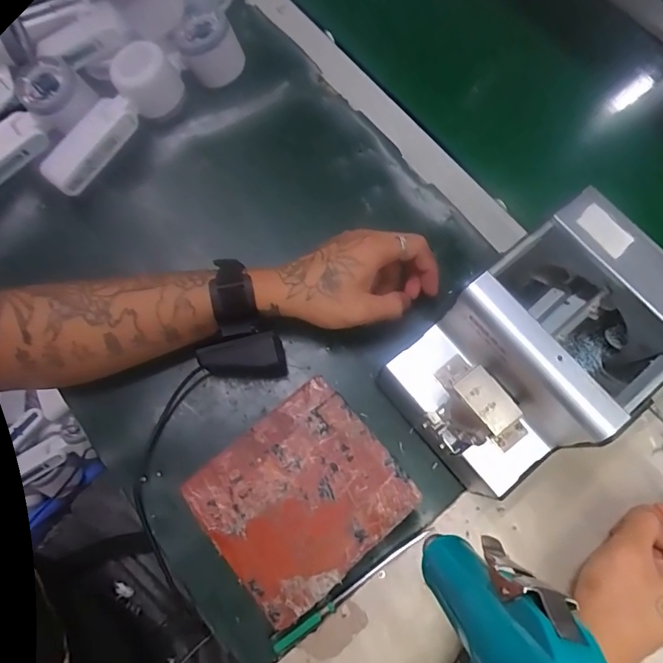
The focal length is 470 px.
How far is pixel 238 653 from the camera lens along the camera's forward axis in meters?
0.363

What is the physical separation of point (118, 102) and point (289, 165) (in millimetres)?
169

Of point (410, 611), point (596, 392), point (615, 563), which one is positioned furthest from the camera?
point (410, 611)

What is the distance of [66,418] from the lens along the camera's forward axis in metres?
0.666

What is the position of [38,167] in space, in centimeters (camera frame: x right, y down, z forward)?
(-28.1, -15.7, 45.0)

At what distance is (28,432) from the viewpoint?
64.6 centimetres

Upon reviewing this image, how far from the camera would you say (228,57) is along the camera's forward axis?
1.456ft

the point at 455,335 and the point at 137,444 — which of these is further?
the point at 137,444

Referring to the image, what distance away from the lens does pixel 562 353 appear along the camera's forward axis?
0.283m

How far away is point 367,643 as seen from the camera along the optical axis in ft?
1.196

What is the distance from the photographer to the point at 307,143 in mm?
463

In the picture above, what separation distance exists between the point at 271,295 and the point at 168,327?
3.49 inches

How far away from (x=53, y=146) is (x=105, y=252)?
0.109m

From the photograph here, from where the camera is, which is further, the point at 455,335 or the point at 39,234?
the point at 39,234

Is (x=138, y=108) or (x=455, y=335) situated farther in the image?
(x=138, y=108)

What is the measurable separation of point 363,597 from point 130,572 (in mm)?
261

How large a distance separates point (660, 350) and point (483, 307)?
0.124 m

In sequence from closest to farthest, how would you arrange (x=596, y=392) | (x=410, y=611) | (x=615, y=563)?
(x=596, y=392), (x=615, y=563), (x=410, y=611)

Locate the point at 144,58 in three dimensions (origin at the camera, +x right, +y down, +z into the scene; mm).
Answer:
(-167, -243, 417)

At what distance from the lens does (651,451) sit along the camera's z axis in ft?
1.321

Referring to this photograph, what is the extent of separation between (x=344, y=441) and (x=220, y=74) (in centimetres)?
37.2

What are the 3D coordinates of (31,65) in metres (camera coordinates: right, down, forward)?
(-0.284, -0.252, 0.444)

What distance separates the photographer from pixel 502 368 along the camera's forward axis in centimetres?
33.9
